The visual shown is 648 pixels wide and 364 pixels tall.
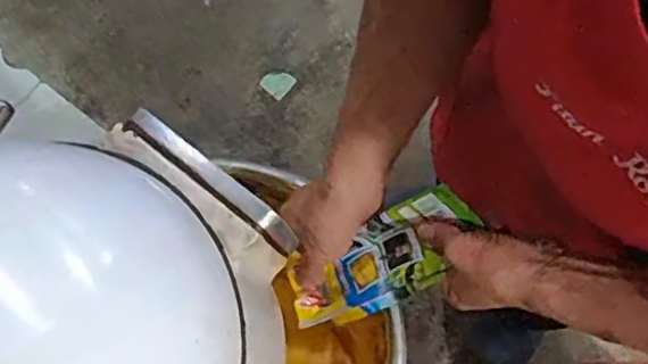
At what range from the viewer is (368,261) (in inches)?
24.47

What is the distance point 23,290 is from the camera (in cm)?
24.8

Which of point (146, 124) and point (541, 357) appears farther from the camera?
point (541, 357)

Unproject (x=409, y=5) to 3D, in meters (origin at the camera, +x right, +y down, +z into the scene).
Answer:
(0.061, -0.125, 0.456)

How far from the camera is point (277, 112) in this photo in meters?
1.533

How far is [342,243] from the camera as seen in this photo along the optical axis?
1.970ft

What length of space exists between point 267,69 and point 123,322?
132.8 centimetres

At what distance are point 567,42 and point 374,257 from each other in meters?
0.351

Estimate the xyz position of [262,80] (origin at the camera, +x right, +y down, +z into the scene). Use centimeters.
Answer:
(-14.8, -24.4, 154.0)

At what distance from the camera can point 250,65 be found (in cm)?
155.9

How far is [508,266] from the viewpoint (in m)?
0.497

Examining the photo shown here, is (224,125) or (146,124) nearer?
(146,124)

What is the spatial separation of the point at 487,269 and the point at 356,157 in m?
0.137

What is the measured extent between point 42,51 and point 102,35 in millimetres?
143

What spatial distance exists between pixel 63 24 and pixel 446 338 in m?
1.174

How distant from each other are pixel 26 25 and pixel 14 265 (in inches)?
59.05

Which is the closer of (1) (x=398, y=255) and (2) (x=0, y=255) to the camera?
(2) (x=0, y=255)

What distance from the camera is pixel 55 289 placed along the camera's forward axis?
252 millimetres

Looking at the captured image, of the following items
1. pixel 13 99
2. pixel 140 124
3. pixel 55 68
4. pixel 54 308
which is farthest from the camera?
pixel 55 68

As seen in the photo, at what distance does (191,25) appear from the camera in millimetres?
1591

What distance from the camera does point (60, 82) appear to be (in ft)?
4.969

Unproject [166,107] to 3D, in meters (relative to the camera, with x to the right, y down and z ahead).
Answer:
(-0.377, -0.178, 1.539)

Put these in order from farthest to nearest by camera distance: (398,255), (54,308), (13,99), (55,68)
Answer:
(55,68) → (13,99) → (398,255) → (54,308)
